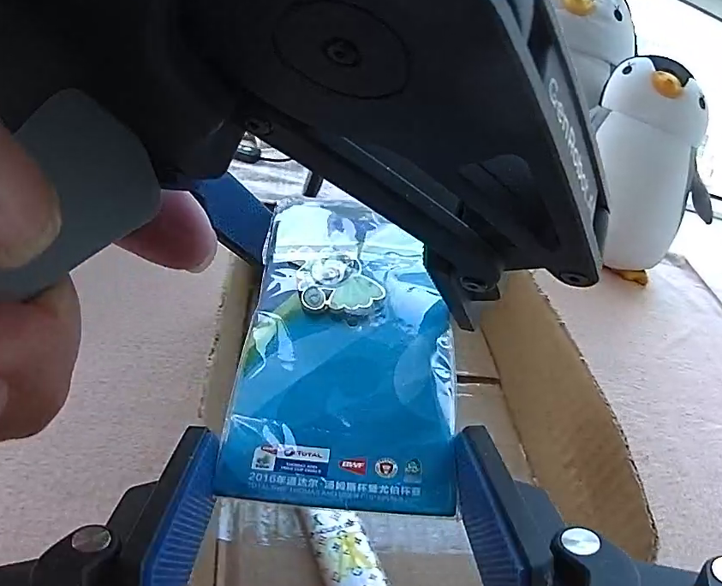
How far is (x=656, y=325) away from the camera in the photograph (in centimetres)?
40.0

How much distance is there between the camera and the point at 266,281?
150mm

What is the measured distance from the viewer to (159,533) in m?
0.076

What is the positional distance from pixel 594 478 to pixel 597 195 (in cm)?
16.0

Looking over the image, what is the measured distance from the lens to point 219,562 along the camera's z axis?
0.622 ft

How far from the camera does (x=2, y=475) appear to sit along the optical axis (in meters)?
0.198

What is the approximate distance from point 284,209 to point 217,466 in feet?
0.313

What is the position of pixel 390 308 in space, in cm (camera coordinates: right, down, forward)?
(0.8, 0.4, 14.4)

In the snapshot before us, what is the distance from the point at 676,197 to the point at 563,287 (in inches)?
5.52

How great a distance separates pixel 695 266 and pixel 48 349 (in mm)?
637

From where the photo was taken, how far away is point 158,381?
0.890 feet

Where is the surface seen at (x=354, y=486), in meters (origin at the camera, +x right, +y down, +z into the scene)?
(-0.001, 0.042, 0.109)

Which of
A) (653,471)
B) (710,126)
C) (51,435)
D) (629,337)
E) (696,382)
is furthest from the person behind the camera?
(710,126)

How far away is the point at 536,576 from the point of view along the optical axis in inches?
2.64

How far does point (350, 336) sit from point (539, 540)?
0.075 m

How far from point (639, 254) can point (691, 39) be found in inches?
16.71

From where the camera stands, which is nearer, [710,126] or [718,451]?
[718,451]

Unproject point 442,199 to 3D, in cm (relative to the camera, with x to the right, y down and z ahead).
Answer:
(1.7, -1.9, 10.6)

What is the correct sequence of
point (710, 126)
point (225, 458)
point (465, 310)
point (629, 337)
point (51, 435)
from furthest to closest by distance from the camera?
point (710, 126) > point (629, 337) > point (51, 435) > point (465, 310) > point (225, 458)

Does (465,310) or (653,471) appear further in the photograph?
(653,471)

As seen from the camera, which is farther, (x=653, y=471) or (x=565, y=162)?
(x=653, y=471)

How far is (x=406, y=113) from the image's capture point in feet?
0.217

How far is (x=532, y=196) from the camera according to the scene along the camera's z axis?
0.296ft
